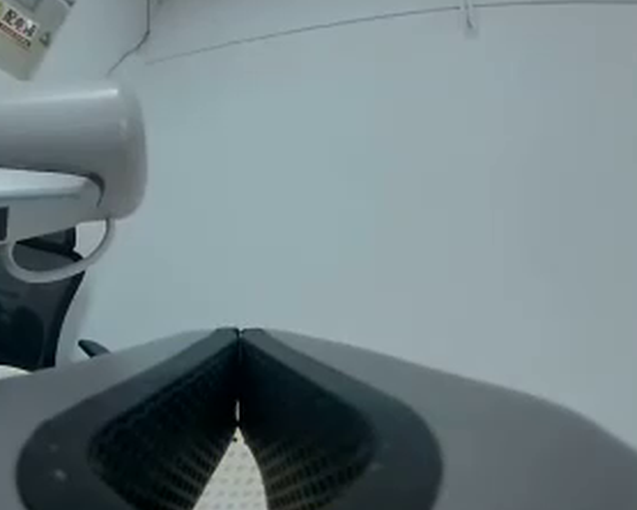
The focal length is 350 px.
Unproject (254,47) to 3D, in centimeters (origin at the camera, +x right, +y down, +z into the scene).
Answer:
(-24.7, -88.4, 129.1)

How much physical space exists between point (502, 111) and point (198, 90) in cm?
119.4

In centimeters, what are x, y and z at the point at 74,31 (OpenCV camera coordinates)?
(-122.9, -112.1, 123.8)

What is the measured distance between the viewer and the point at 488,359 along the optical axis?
0.864 meters

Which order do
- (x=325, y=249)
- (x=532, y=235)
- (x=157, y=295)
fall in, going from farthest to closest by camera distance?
(x=157, y=295) > (x=325, y=249) > (x=532, y=235)

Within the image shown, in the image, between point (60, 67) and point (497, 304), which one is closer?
point (497, 304)

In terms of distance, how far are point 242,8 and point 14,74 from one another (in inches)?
45.94

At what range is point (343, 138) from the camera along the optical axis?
1093 millimetres

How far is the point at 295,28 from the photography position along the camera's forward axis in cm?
123.4

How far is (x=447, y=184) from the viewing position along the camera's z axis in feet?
3.163

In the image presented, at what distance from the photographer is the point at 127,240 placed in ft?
4.399

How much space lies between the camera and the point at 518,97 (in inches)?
36.25

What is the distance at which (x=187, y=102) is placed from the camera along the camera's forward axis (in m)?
1.364

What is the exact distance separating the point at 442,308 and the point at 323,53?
96.1 cm

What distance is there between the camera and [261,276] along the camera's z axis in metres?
1.103

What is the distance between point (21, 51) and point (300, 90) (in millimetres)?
1348

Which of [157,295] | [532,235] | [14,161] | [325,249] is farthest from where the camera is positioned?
[157,295]

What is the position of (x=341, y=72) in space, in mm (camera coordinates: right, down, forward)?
(105, -637, 1134)

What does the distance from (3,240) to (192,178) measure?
1266 millimetres

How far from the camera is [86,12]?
49.53 inches

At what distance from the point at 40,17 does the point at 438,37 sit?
179.8cm

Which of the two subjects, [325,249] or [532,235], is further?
[325,249]
